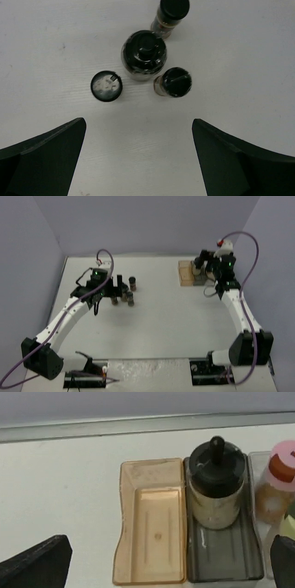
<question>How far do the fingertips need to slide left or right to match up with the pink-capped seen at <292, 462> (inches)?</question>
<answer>It comes to 5.0 inches to the right.</answer>
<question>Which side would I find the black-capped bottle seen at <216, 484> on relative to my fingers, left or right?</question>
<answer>That's right.</answer>
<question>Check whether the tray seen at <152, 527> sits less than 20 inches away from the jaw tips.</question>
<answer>yes</answer>
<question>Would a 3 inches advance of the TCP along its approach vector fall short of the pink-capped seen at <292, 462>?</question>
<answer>yes</answer>
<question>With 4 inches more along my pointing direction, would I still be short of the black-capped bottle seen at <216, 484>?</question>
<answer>yes</answer>
